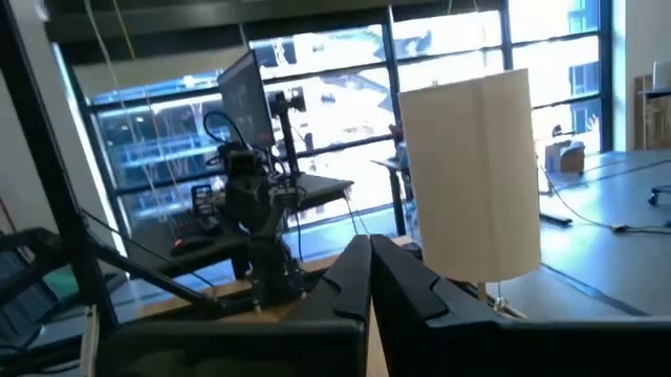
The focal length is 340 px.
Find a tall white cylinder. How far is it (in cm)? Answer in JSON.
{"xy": [467, 118], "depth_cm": 36.7}
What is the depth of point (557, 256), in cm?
242.6
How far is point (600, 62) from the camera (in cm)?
436.4
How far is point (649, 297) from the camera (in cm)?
182.4
